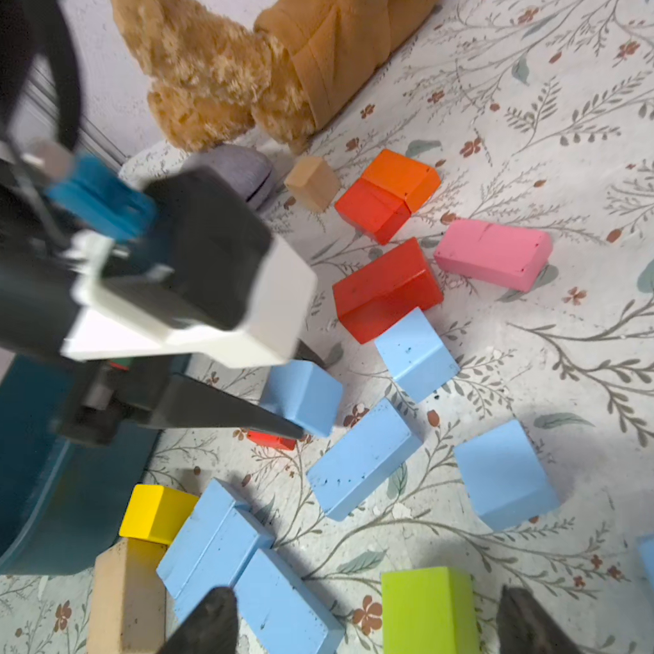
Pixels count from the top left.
Query: If a flash went off at the camera, which object would its light reach first, the green block at pixel (430, 631) or the pink brick at pixel (494, 253)?
Result: the green block
Query: At a constant speed, which of the green block at pixel (430, 631) or the pink brick at pixel (494, 253) would the camera reach sooner if heading straight for it?
Result: the green block
